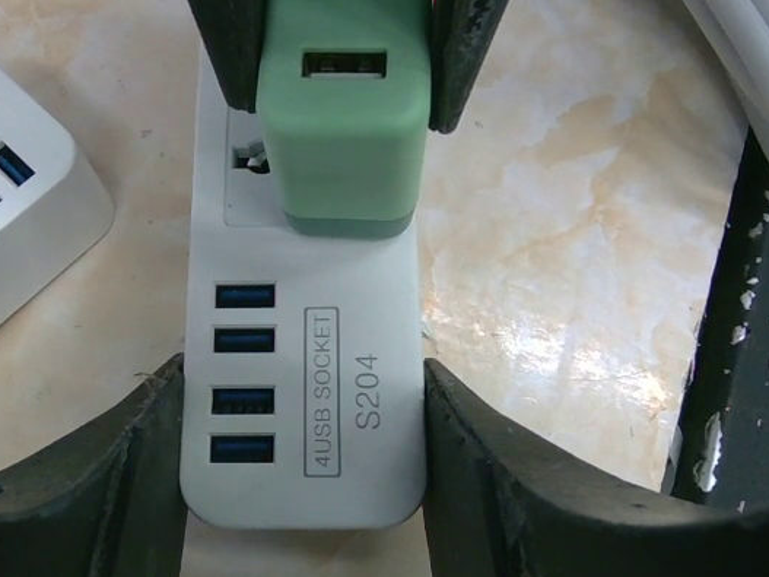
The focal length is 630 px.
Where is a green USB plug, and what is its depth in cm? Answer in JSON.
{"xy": [342, 132], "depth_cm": 9.2}
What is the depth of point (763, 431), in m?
0.15
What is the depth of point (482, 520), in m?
0.09
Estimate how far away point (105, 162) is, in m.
0.18
